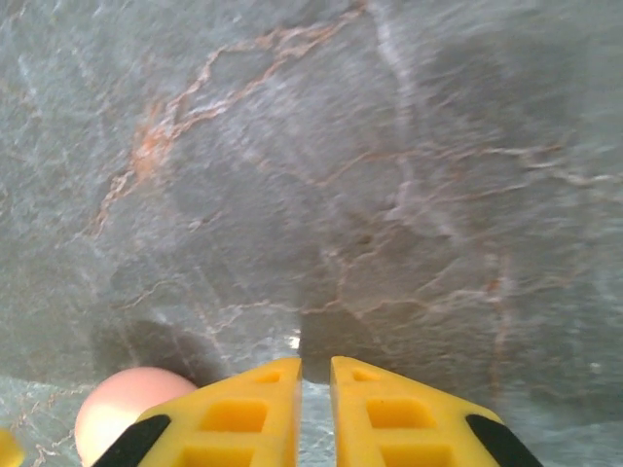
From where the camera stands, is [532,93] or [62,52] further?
[62,52]

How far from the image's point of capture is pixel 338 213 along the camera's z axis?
8.1 centimetres

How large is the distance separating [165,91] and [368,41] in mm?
48

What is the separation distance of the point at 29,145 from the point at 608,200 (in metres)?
0.142

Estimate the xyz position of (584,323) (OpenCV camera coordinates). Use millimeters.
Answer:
(50, 17, 69)

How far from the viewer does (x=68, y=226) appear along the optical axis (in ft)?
0.373

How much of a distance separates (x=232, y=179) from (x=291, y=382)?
0.046 meters

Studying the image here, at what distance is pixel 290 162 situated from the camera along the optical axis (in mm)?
82

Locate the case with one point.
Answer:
(122, 409)

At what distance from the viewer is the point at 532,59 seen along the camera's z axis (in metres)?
0.061

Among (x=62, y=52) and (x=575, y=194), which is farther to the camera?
(x=62, y=52)

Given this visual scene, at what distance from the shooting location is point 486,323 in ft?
0.250

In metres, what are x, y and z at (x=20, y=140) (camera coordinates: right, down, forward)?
(-0.086, -0.026, 0.111)

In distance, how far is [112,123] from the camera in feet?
0.316

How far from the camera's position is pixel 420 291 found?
0.079 metres

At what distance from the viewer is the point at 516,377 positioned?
0.253 feet

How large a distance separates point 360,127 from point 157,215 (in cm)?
5.9
